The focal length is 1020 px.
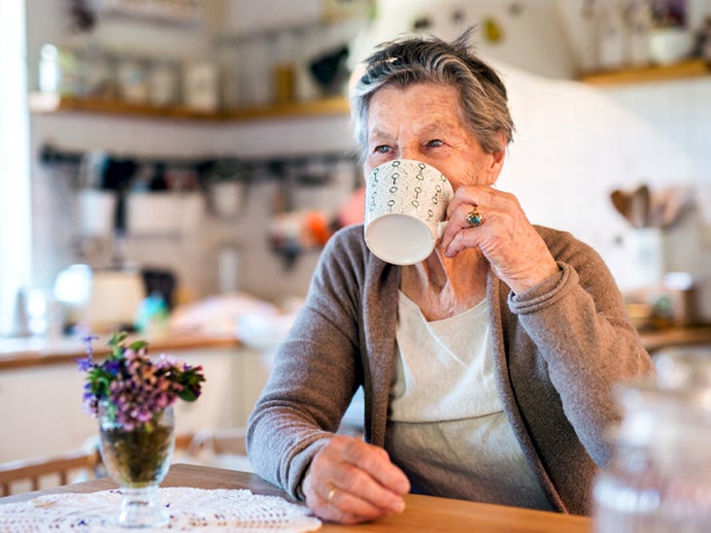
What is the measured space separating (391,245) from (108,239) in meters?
3.05

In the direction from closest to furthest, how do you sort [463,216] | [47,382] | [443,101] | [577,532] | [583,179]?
[577,532]
[463,216]
[443,101]
[47,382]
[583,179]

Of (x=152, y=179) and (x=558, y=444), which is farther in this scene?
(x=152, y=179)

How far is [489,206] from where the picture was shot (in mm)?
1270

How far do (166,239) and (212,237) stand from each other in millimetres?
259

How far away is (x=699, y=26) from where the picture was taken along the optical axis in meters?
3.51

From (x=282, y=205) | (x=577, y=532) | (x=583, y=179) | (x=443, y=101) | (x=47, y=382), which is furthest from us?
(x=282, y=205)

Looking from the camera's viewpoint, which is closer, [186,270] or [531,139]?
[531,139]

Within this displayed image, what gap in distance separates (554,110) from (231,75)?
1.57 meters

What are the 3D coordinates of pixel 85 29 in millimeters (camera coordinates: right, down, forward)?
(-1083, -952, 4117)

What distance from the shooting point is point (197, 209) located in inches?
172

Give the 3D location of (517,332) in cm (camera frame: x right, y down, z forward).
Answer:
(23, 9, 143)

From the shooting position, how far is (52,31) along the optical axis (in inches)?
159

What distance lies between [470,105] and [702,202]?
2.27 meters

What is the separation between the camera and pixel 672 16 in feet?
11.7

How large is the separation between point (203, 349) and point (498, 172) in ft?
6.72

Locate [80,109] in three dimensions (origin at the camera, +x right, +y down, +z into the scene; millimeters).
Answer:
(-1076, -615, 4004)

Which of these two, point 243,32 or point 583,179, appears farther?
point 243,32

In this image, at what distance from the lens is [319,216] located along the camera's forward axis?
418 centimetres

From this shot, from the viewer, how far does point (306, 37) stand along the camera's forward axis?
4383 mm

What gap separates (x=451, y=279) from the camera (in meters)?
1.55

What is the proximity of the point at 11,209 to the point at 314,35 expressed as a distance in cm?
144

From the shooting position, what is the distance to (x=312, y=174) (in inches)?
172
